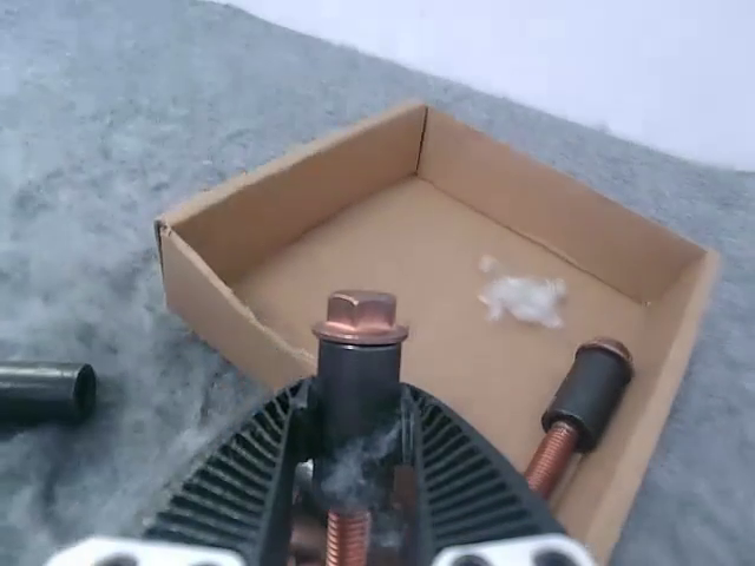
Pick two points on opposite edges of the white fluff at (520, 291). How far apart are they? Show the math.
True span: about 3.5 cm
Edge pixels: (483, 287), (563, 297)
Span in the image = sqrt((563 - 483)^2 + (297 - 287)^2) = 81 px
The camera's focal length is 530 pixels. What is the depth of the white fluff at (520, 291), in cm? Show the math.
Distance from the camera = focal length * true span / span in the image = 530 * 3.5 / 81 = 22.9 cm
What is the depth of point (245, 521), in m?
0.08
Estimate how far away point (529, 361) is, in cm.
20.7
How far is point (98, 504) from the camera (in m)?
0.14
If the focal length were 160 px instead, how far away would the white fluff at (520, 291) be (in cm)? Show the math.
Distance from the camera = focal length * true span / span in the image = 160 * 3.5 / 81 = 6.9 cm
